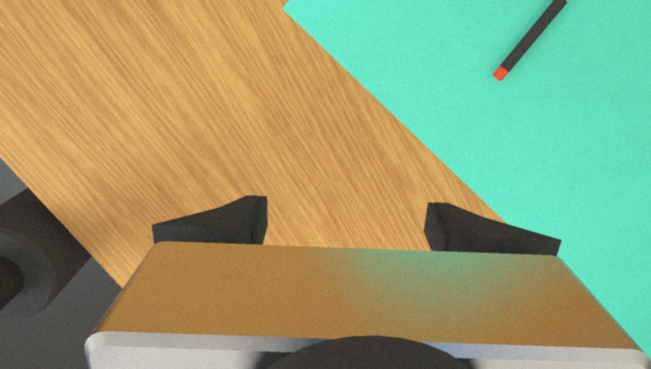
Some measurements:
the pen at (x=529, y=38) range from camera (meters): 0.303
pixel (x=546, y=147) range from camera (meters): 0.343
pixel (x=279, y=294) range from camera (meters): 0.086
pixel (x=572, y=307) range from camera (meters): 0.085
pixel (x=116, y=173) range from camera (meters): 0.339
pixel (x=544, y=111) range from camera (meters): 0.332
